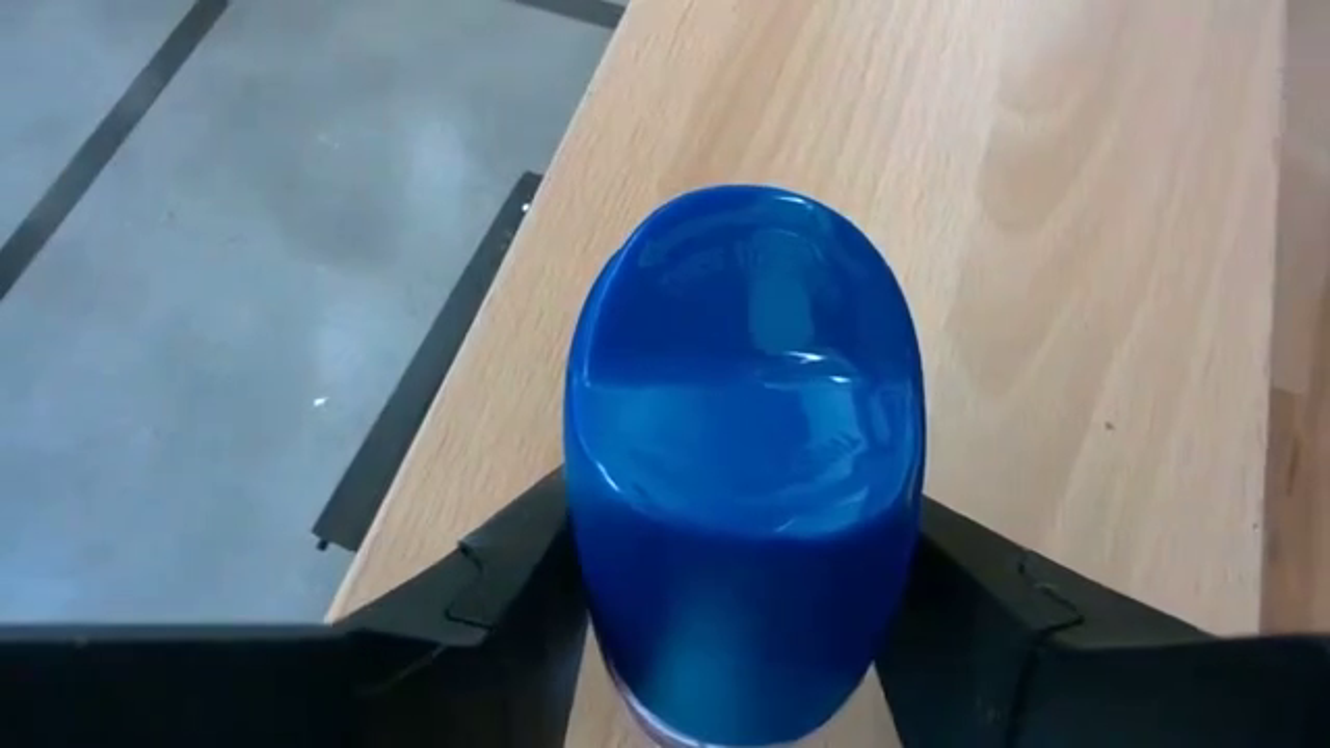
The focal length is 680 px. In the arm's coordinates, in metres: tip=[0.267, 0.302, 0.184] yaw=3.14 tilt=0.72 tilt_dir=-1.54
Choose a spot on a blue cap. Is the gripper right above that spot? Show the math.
Blue cap: pixel (742, 449)
Where the gripper would land: (731, 496)
Offset right in the picture ≈ -0.002 m
Offset up in the picture ≈ -0.004 m
Picture right, in the arm's axes = (cos(yaw), sin(yaw)) = (cos(3.14), sin(3.14)) = (-1.000, 0.002)
Picture up, in the arm's axes = (-sin(yaw), cos(yaw)) = (-0.002, -1.000)
Move = offset right · picture right + offset up · picture up = -0.002 · (-1.000, 0.002) + (-0.004) · (-0.002, -1.000) = (0.002, 0.004) m
New position = tip + move = (0.267, 0.302) + (0.002, 0.004) = (0.269, 0.306) m
Length of the move = √(0.002² + 0.004²) = 0.004 m
Lined up (within 0.02 m)? 0.004 < 0.02, so yes
